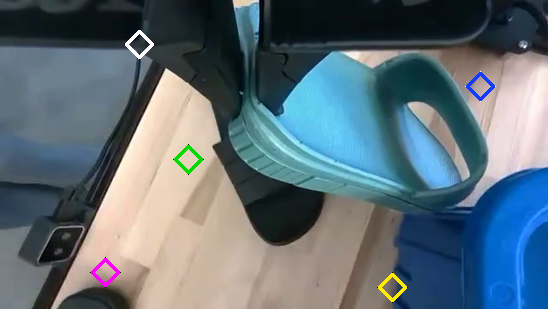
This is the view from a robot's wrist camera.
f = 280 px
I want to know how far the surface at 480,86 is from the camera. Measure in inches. 12.2
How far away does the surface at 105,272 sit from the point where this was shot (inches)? 13.3
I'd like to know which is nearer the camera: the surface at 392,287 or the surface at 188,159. surface at 392,287
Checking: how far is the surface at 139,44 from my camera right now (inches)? 1.4
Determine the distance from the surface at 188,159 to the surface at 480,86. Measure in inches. 14.0
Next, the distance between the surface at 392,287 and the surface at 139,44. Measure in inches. 12.7
